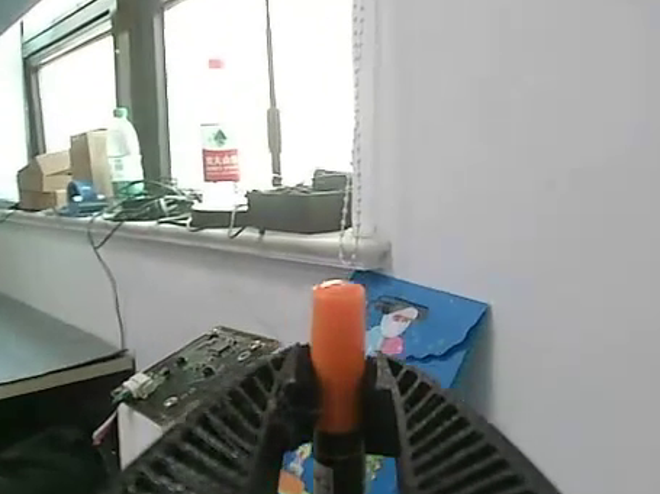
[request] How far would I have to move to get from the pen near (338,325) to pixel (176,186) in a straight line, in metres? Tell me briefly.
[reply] Just about 1.23 m.
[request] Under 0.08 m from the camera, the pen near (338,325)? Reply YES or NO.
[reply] NO
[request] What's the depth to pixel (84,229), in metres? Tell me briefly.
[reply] Close to 1.35 m.
